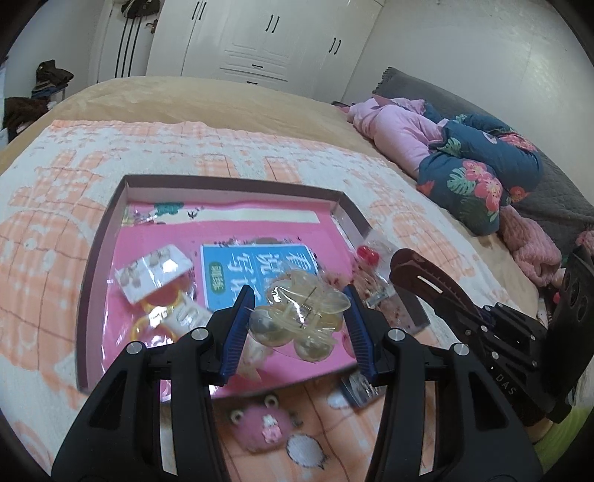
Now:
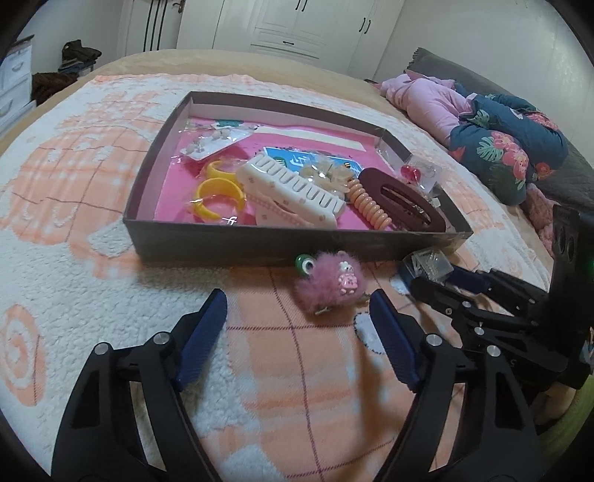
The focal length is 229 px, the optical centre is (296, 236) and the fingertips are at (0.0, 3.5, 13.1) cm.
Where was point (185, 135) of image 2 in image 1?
[123, 232]
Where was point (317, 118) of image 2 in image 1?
[266, 191]
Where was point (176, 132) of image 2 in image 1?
[111, 238]
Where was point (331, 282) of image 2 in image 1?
[256, 435]
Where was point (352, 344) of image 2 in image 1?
[284, 464]
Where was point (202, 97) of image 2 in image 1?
[138, 180]
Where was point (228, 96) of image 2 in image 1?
[164, 177]
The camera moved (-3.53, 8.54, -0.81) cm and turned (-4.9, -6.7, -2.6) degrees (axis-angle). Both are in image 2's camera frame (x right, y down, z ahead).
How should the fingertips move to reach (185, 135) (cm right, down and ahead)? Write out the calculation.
Match in image 1: (123, 232)
Lens distortion: too large to triangulate
Depth by eye ≈ 21.7 cm
Right of the camera ≈ -12.5 cm
Down from the camera ≈ -11.3 cm
From the fingertips = (right, down, depth) − fingertips = (-12.5, -11.3, 21.7) − (0.0, 3.5, 13.1) = (-12.5, -14.8, 8.6) cm
Between the fingers? no
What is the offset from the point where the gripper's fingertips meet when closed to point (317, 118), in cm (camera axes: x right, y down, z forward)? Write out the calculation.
Match in image 1: (266, 191)
Lens distortion: too large to triangulate
Depth by eye ≈ 29.8 cm
Right of the camera ≈ 3.0 cm
Down from the camera ≈ -17.0 cm
From the fingertips = (right, down, depth) − fingertips = (3.0, -17.0, 29.8) − (0.0, 3.5, 13.1) = (3.0, -20.5, 16.7) cm
Between the fingers? no
